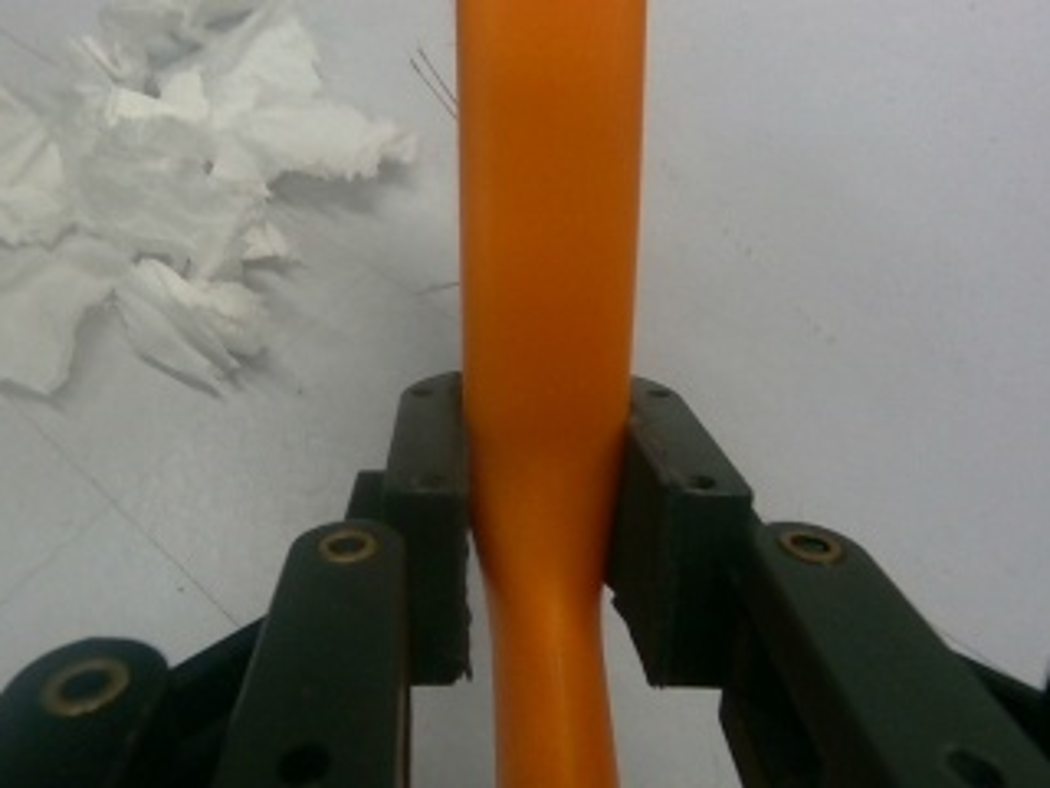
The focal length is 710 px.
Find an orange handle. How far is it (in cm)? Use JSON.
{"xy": [546, 50], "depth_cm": 7.9}
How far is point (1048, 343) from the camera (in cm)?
18.5
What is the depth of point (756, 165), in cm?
22.0
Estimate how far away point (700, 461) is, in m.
0.08
